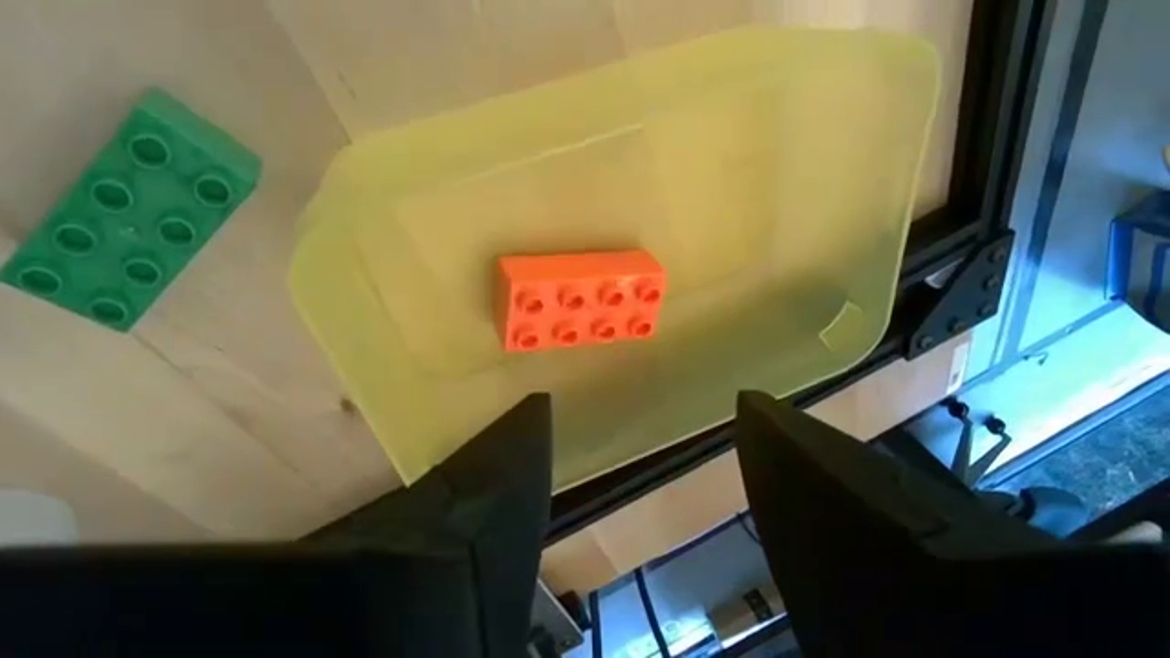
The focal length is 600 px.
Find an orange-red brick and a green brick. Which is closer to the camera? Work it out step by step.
Orange-red brick: at (584, 298), depth: about 22.3 cm
Green brick: at (127, 233), depth: about 16.0 cm
Depths: 16.0 < 22.3
Closer: green brick
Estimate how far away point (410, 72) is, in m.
0.181
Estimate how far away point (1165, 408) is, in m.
2.499
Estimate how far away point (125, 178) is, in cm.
15.3
